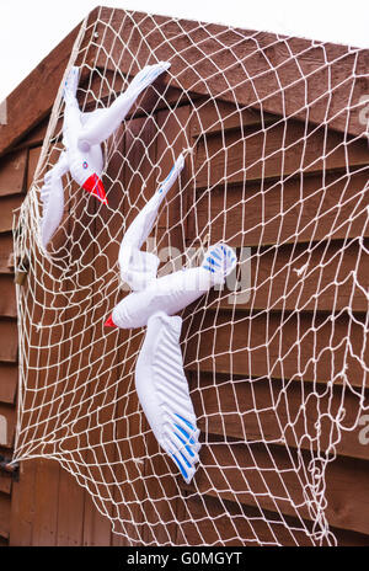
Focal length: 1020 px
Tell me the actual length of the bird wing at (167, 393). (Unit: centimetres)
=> 42.3
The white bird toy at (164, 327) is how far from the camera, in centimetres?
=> 251.8
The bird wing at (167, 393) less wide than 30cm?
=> yes
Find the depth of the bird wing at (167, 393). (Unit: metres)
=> 2.515
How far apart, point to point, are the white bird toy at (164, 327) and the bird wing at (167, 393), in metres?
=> 0.161
